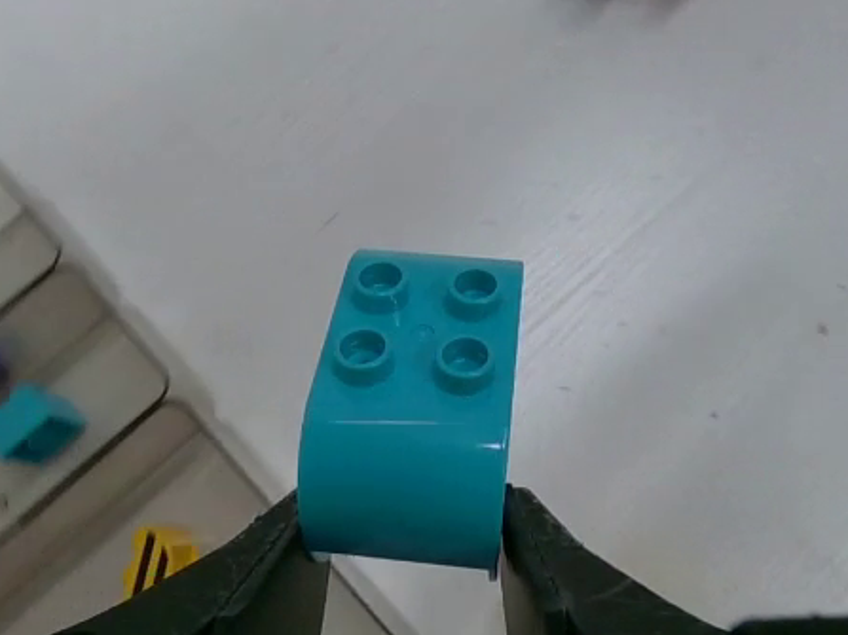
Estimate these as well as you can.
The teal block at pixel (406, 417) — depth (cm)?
11.1
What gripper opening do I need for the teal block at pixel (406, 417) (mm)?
31
